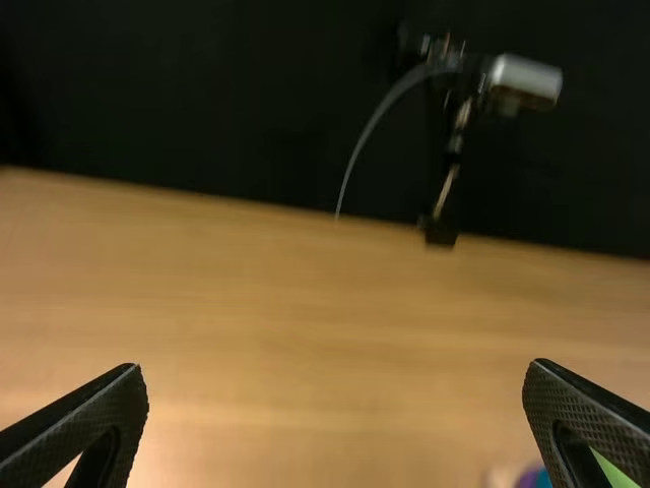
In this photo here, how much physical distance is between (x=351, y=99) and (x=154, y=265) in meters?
0.389

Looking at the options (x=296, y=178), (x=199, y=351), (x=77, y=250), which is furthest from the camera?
(x=296, y=178)

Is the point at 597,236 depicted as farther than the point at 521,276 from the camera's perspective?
Yes

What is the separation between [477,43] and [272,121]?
0.341 meters

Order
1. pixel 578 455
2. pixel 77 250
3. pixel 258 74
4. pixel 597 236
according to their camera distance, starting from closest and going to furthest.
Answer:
pixel 578 455 → pixel 77 250 → pixel 258 74 → pixel 597 236

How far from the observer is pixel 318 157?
681mm

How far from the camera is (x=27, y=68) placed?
57.0 centimetres

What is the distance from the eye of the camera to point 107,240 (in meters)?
0.485

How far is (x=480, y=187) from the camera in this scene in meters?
0.750

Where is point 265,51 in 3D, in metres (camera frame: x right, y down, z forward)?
(-0.093, -0.281, 0.583)

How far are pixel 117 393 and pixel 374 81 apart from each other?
2.046 feet

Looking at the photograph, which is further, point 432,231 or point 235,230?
point 432,231

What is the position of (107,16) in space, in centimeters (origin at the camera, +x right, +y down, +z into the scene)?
(-30.5, -31.0, 54.1)

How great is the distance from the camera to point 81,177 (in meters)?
0.665

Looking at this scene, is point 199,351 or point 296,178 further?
point 296,178

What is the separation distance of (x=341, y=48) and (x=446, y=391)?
491 mm

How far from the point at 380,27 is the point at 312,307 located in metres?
0.419

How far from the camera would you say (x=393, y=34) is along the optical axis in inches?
23.11

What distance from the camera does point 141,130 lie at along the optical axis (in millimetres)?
631

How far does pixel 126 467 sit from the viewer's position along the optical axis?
0.240ft

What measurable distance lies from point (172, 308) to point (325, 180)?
37.6 cm

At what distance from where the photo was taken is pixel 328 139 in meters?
0.665

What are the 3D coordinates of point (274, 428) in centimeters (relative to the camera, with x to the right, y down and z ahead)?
(-4.5, 15.6, 33.0)
